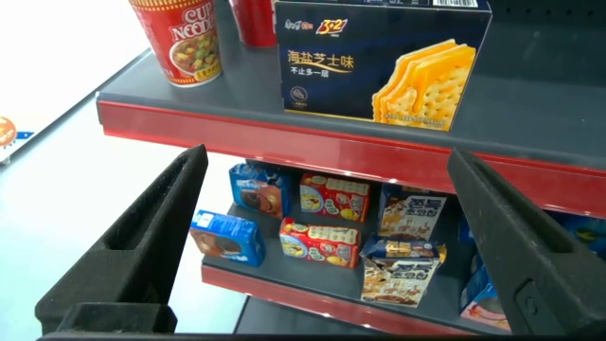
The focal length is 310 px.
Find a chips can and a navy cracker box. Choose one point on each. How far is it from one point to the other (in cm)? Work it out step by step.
Chips can: pixel (177, 20), depth ≈ 29.2 cm
Navy cracker box: pixel (377, 55), depth ≈ 24.6 cm
Difference in the image plane ≈ 18.6 cm
Depth difference = 29.2 - 24.6 = 4.6 cm
Total distance = √(difference in the image plane² + depth difference²) = √(18.6² + 4.6²) = 19.2 cm
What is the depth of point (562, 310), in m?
0.069
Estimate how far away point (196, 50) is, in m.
0.321
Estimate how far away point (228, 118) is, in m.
0.311
